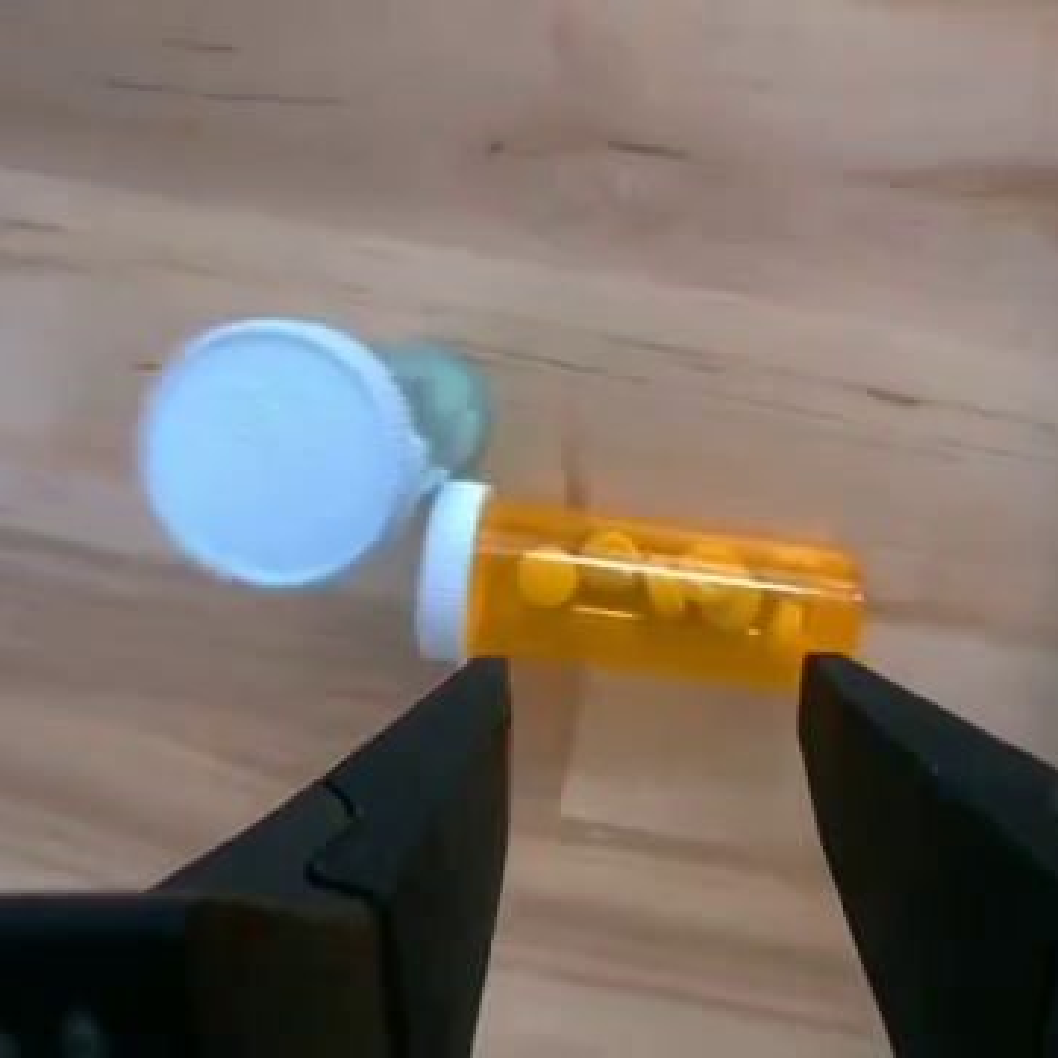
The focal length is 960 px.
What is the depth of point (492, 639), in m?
0.14
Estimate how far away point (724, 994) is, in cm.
17.0
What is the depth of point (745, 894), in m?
0.17
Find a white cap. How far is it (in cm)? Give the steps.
Location: (283, 456)
Endpoints: (185, 347), (367, 551)
Span in pixels = sqrt((367 - 185)**2 + (551 - 347)**2) = 273 px
Physical span ~ 2.6 cm
Depth = focal length * physical span / span in pixels = 960 * 2.6 / 273 = 9.1 cm
